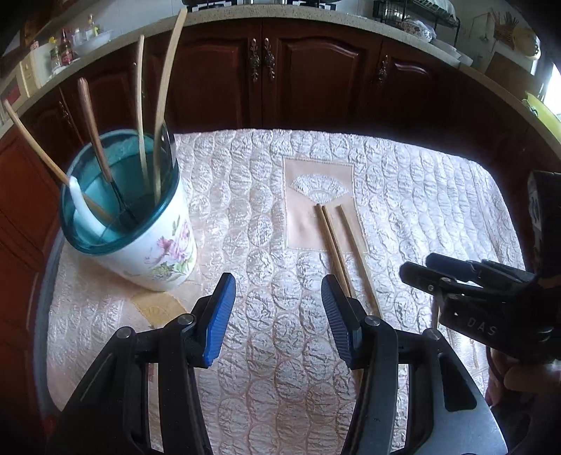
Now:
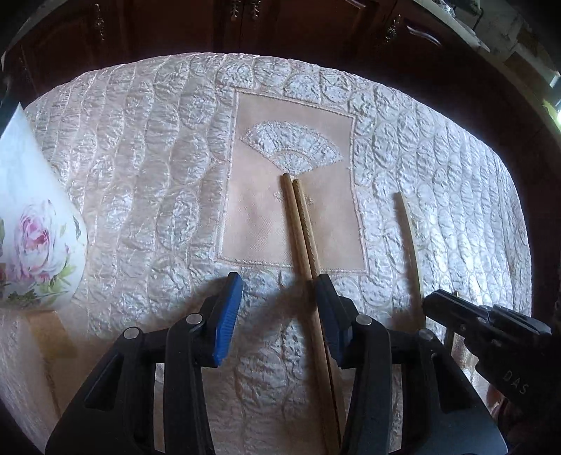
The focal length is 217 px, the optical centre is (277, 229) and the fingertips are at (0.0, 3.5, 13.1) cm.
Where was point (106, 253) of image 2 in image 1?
[214, 251]
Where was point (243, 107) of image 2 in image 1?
[288, 167]
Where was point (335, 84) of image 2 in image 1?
[339, 146]
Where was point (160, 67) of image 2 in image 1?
[232, 140]
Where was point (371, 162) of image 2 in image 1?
[366, 191]
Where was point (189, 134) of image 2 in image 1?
[258, 184]
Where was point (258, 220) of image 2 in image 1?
[305, 229]
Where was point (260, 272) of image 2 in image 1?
[309, 254]
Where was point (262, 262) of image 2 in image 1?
[310, 249]
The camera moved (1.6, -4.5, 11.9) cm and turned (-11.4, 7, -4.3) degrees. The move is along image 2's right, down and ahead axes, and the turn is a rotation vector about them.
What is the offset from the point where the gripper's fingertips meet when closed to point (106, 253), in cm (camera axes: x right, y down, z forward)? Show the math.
Same point in image 1: (214, 251)
Lens distortion: too large to triangulate
Estimated depth ≈ 11.5 cm
Right of the camera ≈ -11.9 cm
Down from the camera ≈ 1.7 cm
From the fingertips = (right, down, depth) - fingertips = (-11.9, 1.7, 11.5) - (0.0, 3.5, 13.1) = (-11.9, -1.8, -1.6) cm
Would the fingertips close on that exact spot? no
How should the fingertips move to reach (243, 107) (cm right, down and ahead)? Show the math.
Same point in image 1: (288, 167)
Lens distortion: too large to triangulate
Estimated depth ≈ 15.1 cm
Right of the camera ≈ -2.8 cm
Down from the camera ≈ -9.7 cm
From the fingertips = (right, down, depth) - fingertips = (-2.8, -9.7, 15.1) - (0.0, 3.5, 13.1) = (-2.8, -13.2, 2.0) cm
Would the fingertips close on that exact spot? no
